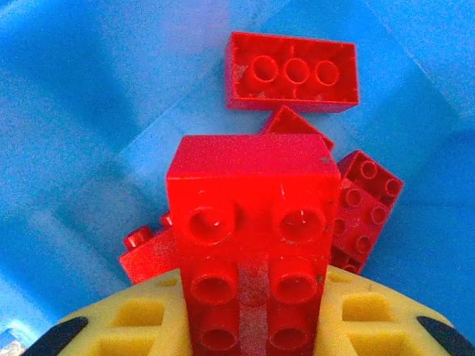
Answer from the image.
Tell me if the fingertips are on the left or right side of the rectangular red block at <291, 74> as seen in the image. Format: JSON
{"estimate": "left"}
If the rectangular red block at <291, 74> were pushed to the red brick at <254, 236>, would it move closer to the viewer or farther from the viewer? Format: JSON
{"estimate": "closer"}
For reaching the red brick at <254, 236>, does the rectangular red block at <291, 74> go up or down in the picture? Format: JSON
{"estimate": "down"}
